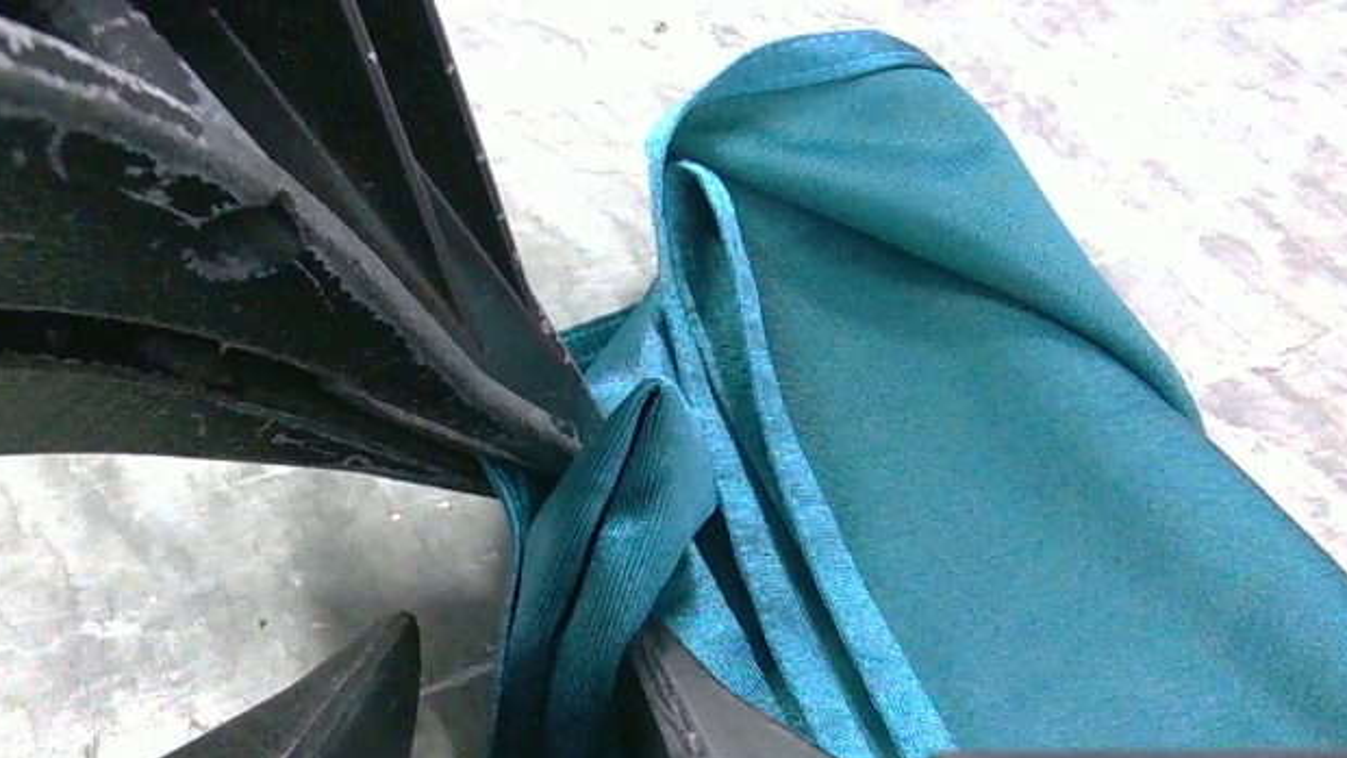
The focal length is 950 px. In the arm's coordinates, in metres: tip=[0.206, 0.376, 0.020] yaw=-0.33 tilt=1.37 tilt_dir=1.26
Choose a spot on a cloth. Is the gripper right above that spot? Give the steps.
Cloth: pixel (989, 565)
Spot straight below the gripper: (519, 635)
Error right in the image: about 0.077 m
Error up in the image: about 0.013 m
Image right, in the arm's axes = (cos(yaw), sin(yaw)) = (cos(-0.33), sin(-0.33)) = (0.946, -0.324)
Image up, in the arm's axes = (-sin(yaw), cos(yaw)) = (0.324, 0.946)
Move = error right * image right + error up * image up = 0.077 * (0.946, -0.324) + 0.013 * (0.324, 0.946) = (0.077, -0.013) m
Target = tip + move = (0.206, 0.376) + (0.077, -0.013) = (0.283, 0.363) m
Length of the move = sqrt(0.077^2 + (-0.013)^2) = 0.078 m
Lined up (within 0.02 m)? 0.078 >= 0.02, so no
